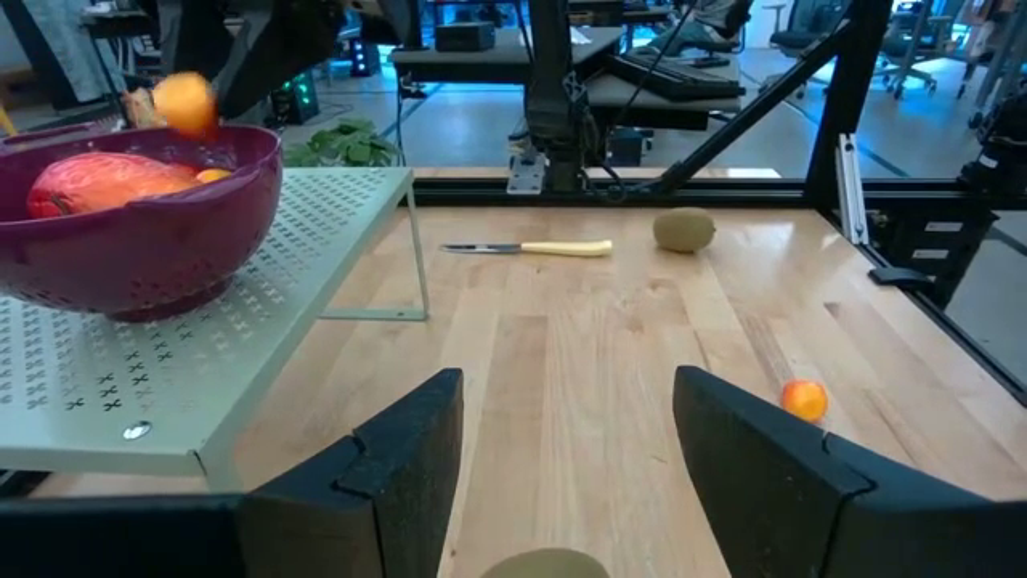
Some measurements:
Which one is closer up, the purple perforated bowl or the larger orange oblong fruit at (183, 93)?
=> the purple perforated bowl
What's the minimum gripper opening that fits around the larger orange oblong fruit at (183, 93), in millimetres?
=> 30 millimetres
